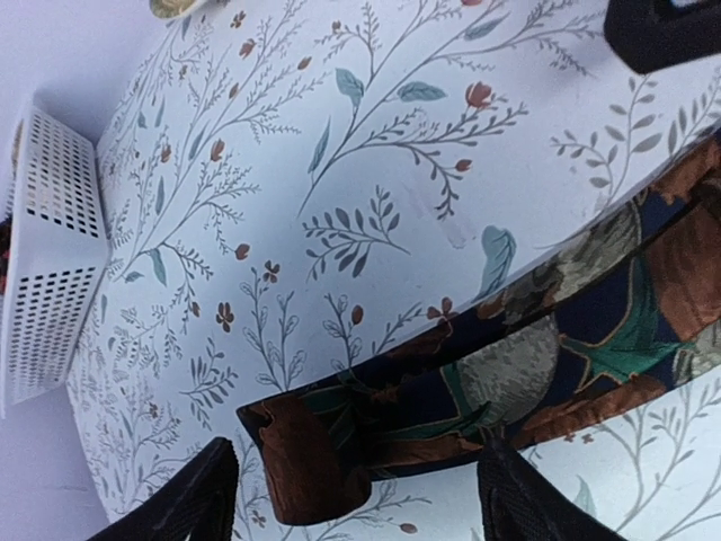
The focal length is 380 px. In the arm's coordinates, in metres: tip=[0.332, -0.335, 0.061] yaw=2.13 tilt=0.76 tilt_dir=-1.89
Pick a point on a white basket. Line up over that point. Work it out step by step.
White basket: at (59, 248)
Spot straight below the gripper: (417, 422)
Error right in the image ~ -0.293 m
Error up in the image ~ 0.086 m
Image right, in the arm's axes = (cos(yaw), sin(yaw)) = (cos(2.13), sin(2.13)) = (-0.531, 0.848)
Image up, in the arm's axes = (-sin(yaw), cos(yaw)) = (-0.848, -0.531)
Move = error right * image right + error up * image up = -0.293 * (-0.531, 0.848) + 0.086 * (-0.848, -0.531) = (0.083, -0.294) m
Target = tip + move = (0.332, -0.335) + (0.083, -0.294) = (0.415, -0.629) m
Length of the move = sqrt(0.083**2 + (-0.294)**2) = 0.305 m
Lined up to begin with (within 0.02 m)? 0.305 >= 0.02, so no
